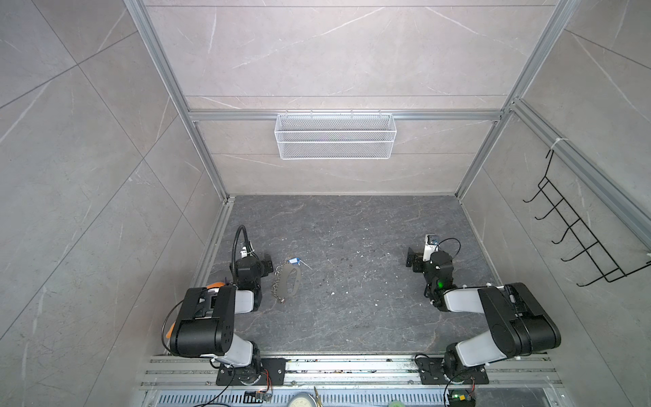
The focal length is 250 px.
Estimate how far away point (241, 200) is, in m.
1.216
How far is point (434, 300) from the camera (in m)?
0.714
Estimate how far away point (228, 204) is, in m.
1.227
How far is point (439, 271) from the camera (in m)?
0.721
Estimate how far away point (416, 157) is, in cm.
110.3
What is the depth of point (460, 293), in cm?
66.9
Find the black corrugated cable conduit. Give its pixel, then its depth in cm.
(250, 251), 81.4 cm
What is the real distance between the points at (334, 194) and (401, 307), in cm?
60.8
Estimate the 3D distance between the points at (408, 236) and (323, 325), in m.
0.512
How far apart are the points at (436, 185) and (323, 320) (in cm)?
84.3
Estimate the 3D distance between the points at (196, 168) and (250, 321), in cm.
65.0
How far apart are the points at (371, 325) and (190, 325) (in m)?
0.579
